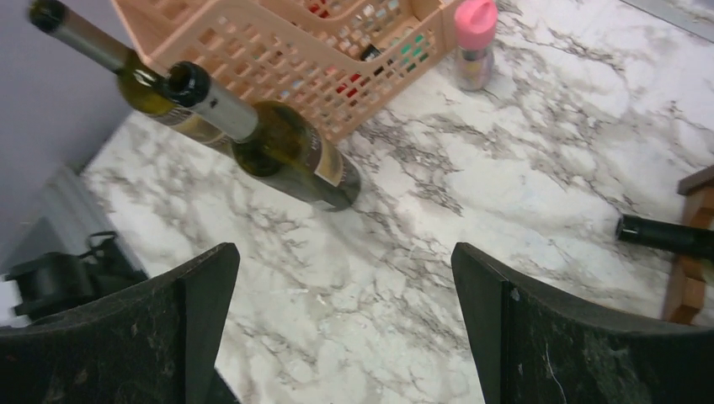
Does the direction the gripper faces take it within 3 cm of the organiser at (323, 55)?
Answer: Nope.
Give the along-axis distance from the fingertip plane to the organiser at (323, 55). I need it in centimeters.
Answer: Approximately 26.5 cm.
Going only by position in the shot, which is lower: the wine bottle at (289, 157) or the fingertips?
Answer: The fingertips.
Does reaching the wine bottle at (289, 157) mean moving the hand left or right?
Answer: Left.
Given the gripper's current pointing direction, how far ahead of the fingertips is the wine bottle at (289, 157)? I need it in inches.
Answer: Approximately 6.0 in.
